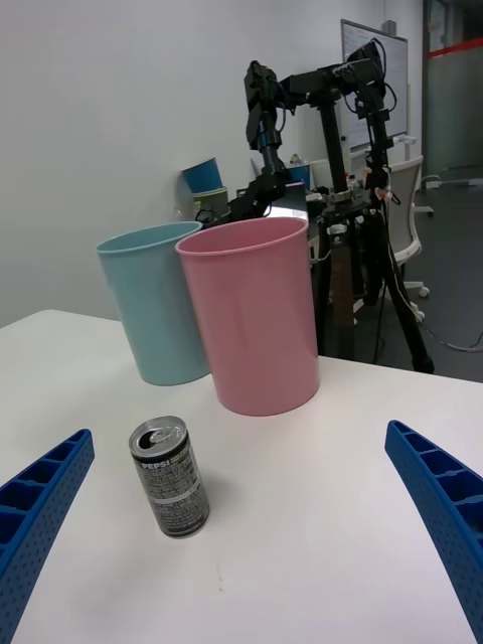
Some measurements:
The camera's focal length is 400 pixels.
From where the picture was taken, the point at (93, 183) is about 1.74 m away.
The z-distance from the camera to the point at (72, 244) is 1.70 m.
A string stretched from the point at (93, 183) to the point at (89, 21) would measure 0.67 m.
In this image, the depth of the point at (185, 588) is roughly 0.32 m.
